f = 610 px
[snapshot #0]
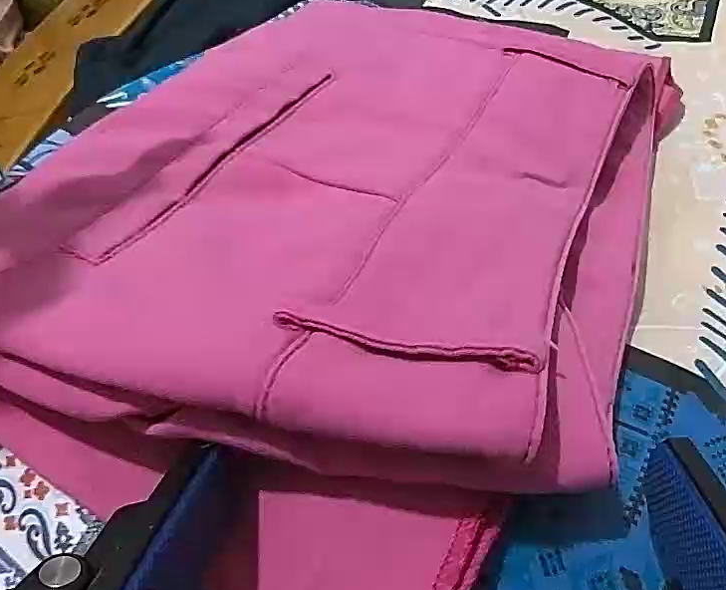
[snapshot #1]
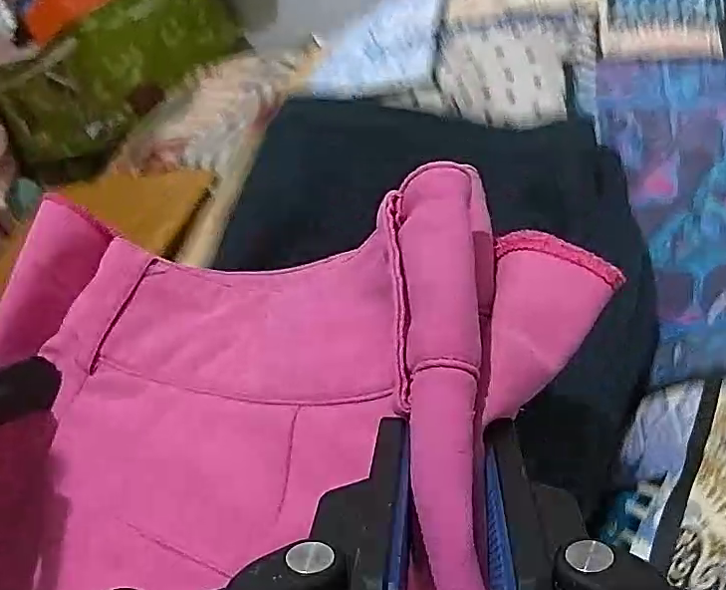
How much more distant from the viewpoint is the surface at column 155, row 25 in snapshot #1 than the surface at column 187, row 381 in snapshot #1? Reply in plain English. It's 1061 mm farther away.
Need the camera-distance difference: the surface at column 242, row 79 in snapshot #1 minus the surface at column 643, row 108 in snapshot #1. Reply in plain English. Just about 462 mm.
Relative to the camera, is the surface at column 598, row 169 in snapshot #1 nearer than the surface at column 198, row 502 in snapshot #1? no
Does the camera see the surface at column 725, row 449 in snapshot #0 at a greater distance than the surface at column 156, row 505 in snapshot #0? yes
